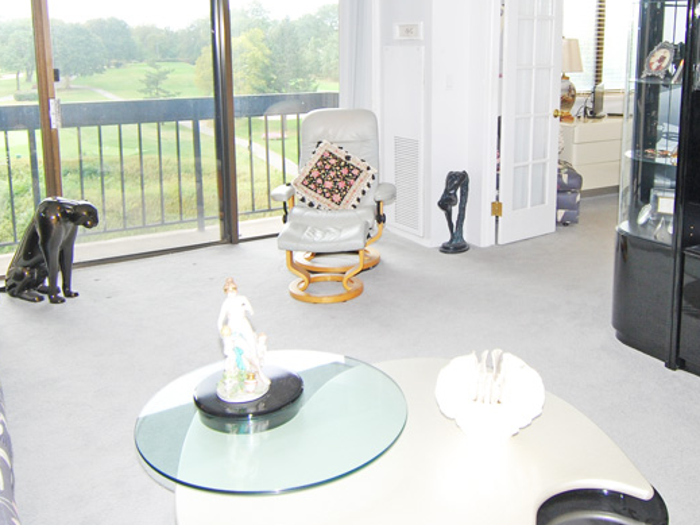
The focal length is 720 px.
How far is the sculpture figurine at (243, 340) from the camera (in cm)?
203.8
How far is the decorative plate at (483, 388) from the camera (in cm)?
203.0
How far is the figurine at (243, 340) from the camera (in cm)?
203.8
